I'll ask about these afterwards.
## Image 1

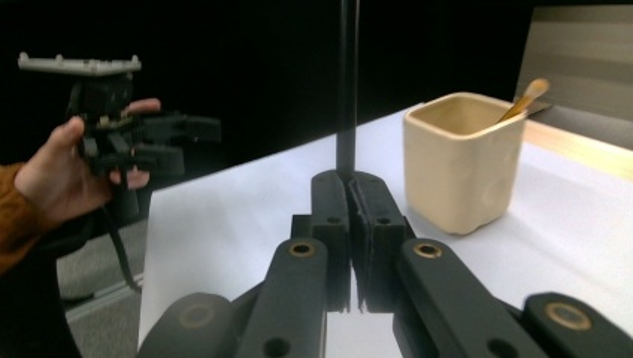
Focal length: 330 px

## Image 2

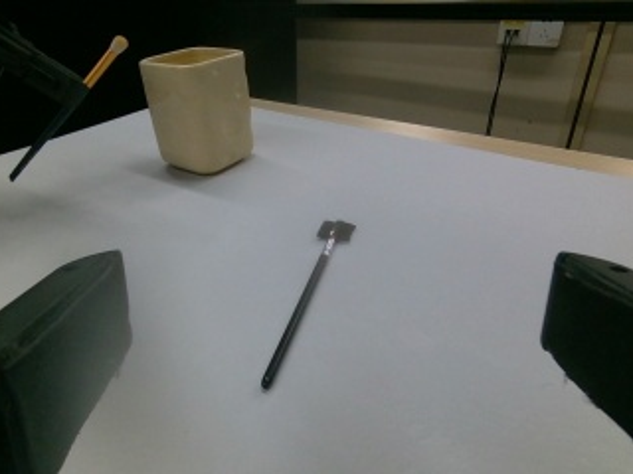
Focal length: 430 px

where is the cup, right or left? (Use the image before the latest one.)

right

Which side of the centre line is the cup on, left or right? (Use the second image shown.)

left

